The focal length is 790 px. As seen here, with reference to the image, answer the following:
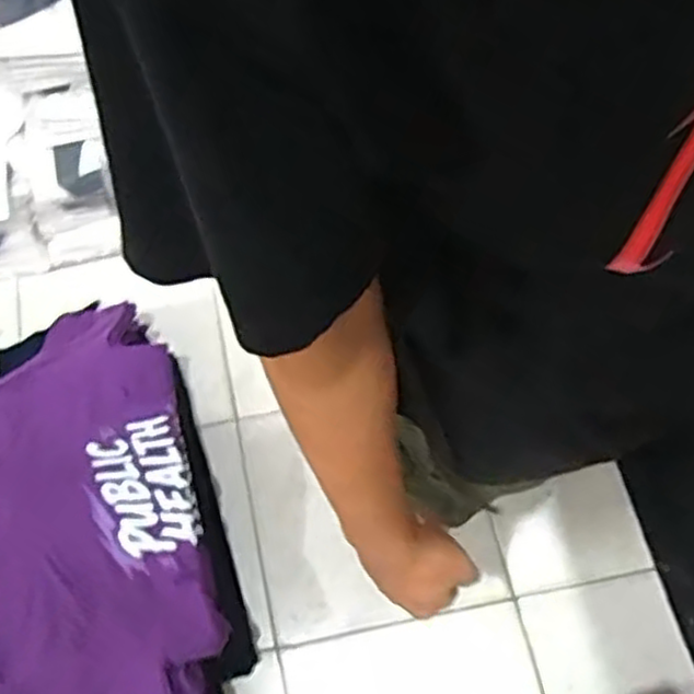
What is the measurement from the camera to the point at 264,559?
4.266 feet

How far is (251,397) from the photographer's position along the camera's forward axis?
1.403m

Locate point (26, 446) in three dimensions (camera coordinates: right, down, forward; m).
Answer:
(-0.480, 0.146, 1.134)

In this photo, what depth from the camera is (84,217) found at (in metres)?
1.381

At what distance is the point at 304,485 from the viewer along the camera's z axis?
1345 millimetres

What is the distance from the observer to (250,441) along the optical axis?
1.353 meters

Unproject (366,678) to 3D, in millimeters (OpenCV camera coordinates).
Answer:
(22, 527, 1280)

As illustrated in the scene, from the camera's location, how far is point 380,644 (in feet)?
4.265

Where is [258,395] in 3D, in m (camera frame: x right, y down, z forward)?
(-0.165, 0.086, 1.403)

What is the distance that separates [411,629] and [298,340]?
3.538 feet

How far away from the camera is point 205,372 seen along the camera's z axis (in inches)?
55.62

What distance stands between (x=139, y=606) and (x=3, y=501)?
244mm

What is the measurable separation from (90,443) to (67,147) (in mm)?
518

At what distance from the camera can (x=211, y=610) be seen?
1.112m

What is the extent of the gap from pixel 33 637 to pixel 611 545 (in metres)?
0.897

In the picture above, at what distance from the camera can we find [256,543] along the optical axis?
1305 mm
